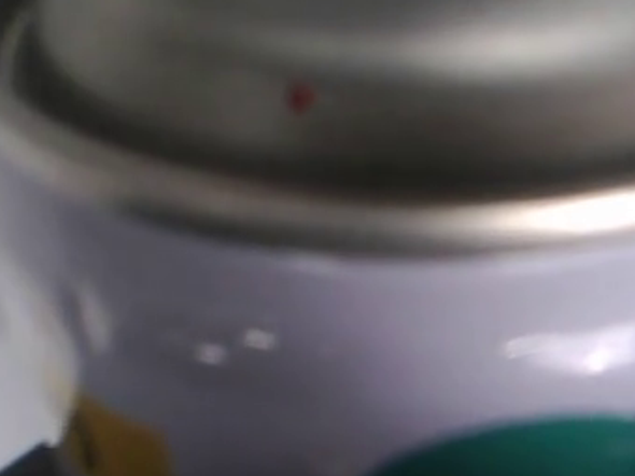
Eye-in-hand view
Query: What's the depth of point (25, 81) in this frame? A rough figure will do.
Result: 16 centimetres
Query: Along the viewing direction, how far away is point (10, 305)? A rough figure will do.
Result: 16 centimetres
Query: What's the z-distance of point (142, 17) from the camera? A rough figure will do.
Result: 16 centimetres
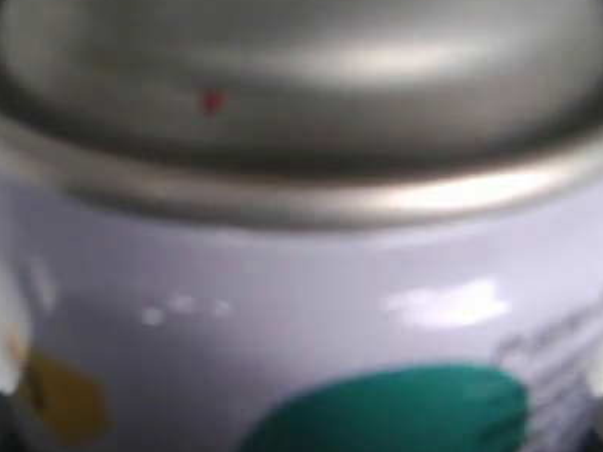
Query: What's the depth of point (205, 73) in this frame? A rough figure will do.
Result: 18 centimetres
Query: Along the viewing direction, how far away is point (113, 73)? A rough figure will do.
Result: 18 centimetres
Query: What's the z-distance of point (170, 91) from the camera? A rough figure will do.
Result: 18 centimetres
